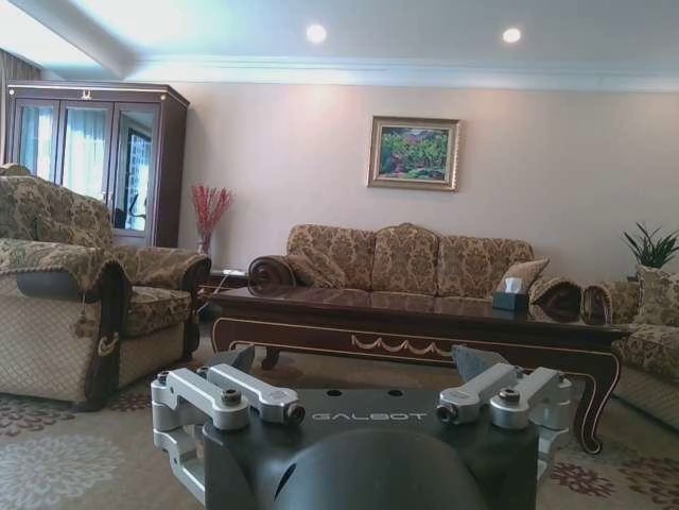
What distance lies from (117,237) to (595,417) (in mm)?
3664

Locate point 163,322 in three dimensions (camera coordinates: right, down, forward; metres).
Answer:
(-0.844, 0.323, 2.053)

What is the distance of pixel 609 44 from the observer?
3.253 metres

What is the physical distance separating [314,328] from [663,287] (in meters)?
1.974

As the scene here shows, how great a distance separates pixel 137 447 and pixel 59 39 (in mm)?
3447

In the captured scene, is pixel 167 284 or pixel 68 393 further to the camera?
pixel 167 284

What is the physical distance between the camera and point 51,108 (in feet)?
12.057

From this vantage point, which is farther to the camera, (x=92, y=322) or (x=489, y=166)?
(x=489, y=166)

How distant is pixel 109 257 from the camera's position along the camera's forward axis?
1.592 metres

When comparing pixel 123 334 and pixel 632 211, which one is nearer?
pixel 123 334

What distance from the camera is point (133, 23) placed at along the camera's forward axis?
11.400 ft

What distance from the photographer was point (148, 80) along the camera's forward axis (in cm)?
403.2

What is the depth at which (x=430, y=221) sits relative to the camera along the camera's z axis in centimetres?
372.1

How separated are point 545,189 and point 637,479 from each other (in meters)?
2.665

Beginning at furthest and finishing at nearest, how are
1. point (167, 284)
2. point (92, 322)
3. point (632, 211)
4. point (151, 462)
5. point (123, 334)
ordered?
1. point (632, 211)
2. point (167, 284)
3. point (123, 334)
4. point (92, 322)
5. point (151, 462)

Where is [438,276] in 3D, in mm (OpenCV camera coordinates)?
(851, 159, 3392)

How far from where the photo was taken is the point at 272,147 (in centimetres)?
388.4

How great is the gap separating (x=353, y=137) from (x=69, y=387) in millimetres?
2968

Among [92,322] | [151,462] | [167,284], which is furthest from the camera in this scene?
[167,284]

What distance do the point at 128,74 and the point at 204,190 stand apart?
4.944 feet

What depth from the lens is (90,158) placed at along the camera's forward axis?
370.7cm

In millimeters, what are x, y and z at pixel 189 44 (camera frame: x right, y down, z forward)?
(-1313, -1932, 3743)

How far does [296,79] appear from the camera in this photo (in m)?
3.857
